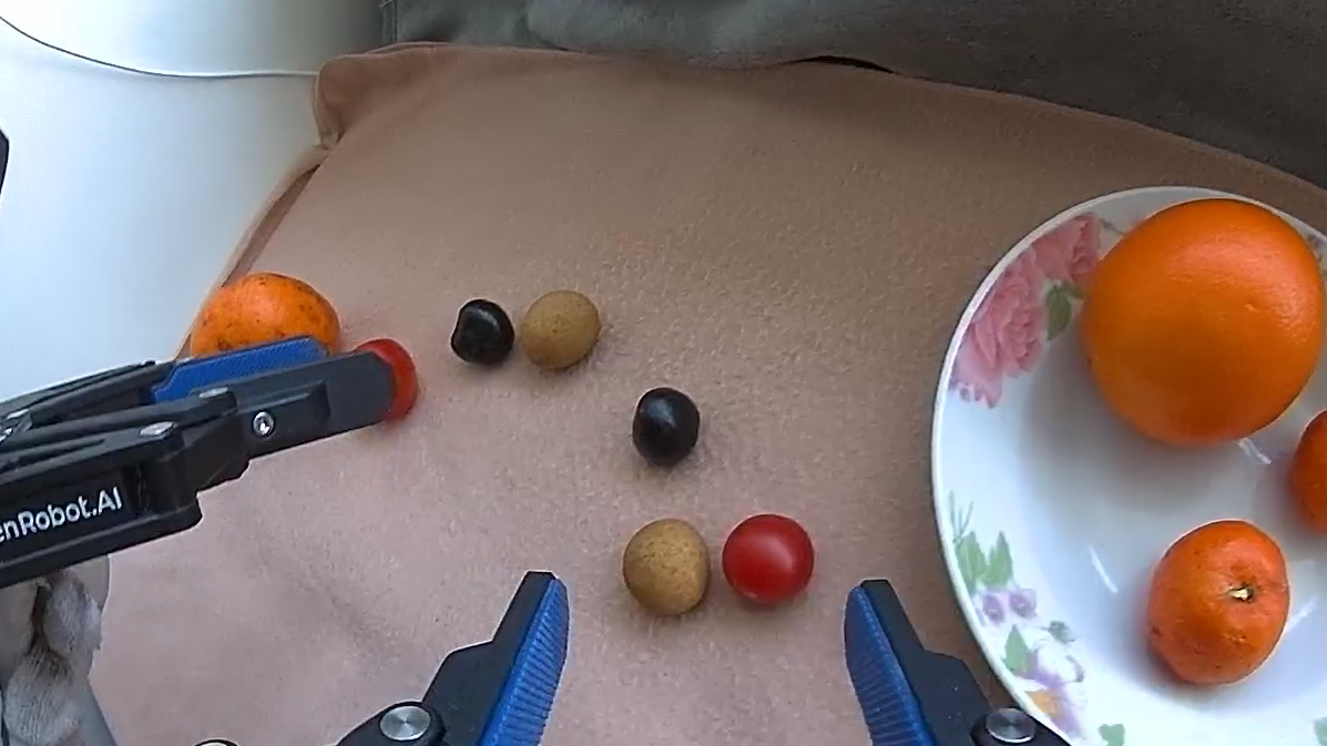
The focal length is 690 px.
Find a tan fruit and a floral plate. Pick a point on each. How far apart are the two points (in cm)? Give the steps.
Tan fruit: pixel (665, 565), depth ≈ 18.4 cm
Floral plate: pixel (1040, 497), depth ≈ 16.7 cm
Difference across the image ≈ 10.3 cm
Depth difference = 18.4 - 16.7 = 1.7 cm
Total distance = √(difference across the image² + depth difference²) = √(10.3² + 1.7²) = 10.4 cm
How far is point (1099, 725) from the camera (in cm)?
12.7
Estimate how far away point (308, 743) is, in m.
0.212
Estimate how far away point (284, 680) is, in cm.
22.7
